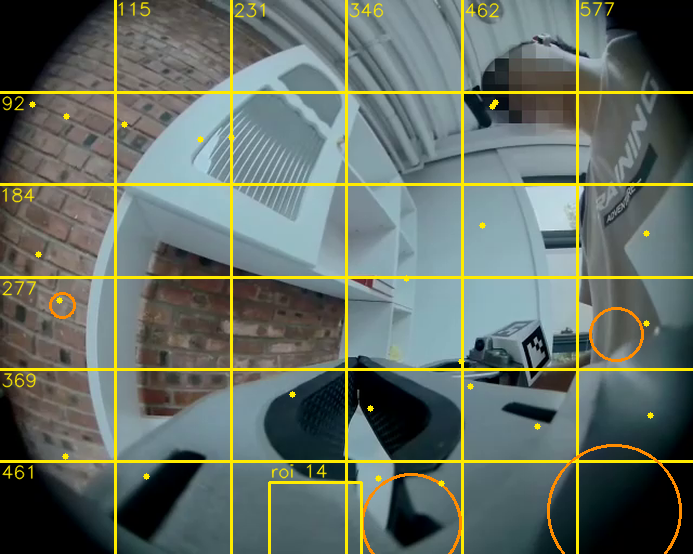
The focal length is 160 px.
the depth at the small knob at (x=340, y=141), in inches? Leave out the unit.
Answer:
13.7
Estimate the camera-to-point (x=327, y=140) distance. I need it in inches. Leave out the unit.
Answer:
12.4
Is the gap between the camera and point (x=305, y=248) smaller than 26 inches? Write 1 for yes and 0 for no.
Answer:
1
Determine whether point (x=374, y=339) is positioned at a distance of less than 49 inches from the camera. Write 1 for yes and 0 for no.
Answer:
1
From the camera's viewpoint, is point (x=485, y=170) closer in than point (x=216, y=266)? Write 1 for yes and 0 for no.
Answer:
0
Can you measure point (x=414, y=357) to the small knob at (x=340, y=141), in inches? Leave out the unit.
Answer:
46.6
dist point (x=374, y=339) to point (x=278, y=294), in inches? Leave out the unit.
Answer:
15.6
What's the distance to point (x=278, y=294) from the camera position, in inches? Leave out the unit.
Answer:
22.0
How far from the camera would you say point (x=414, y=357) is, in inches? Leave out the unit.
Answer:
38.9
